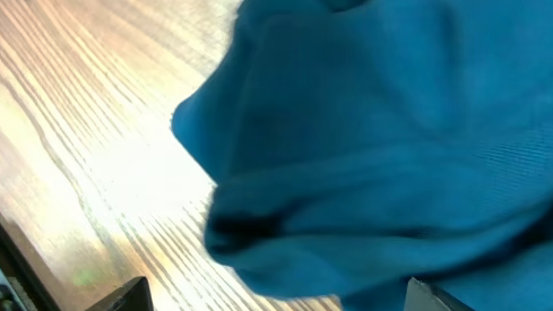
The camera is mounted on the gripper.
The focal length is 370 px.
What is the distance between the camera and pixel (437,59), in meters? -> 0.182 meters
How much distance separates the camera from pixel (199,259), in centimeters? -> 27.5 centimeters
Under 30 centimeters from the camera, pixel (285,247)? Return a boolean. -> True
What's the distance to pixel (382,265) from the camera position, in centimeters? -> 20.2 centimeters
